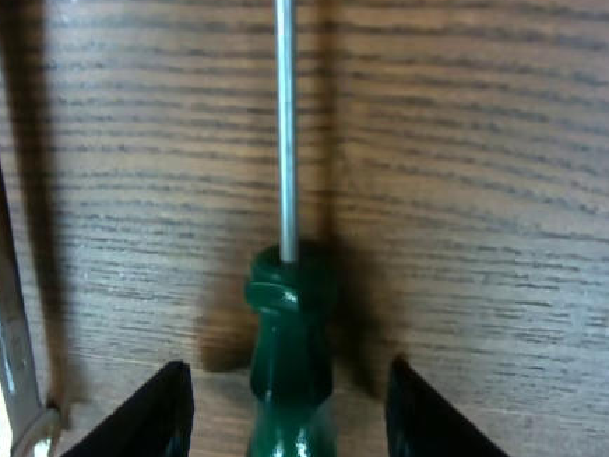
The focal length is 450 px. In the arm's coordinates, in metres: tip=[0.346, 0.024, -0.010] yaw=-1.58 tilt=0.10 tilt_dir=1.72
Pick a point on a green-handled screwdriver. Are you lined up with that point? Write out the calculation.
Green-handled screwdriver: at (291, 338)
Spot straight below the gripper: (286, 384)
Error right in the picture ≈ 0.002 m
Error up in the picture ≈ 0.020 m
Picture right, in the arm's axes = (cos(yaw), sin(yaw)) = (cos(-1.58), sin(-1.58)) = (-0.009, -1.000)
Picture up, in the arm's axes = (-sin(yaw), cos(yaw)) = (1.000, -0.009)
Move = error right · picture right + error up · picture up = 0.002 · (-0.009, -1.000) + 0.020 · (1.000, -0.009) = (0.020, -0.002) m
Goal = tip + move = (0.346, 0.024) + (0.020, -0.002) = (0.366, 0.022) m
Distance to move = √(0.020² + (-0.002)²) = 0.02010 m
Lined up (within 0.02 m)? 0.02010 ≥ 0.02, so no
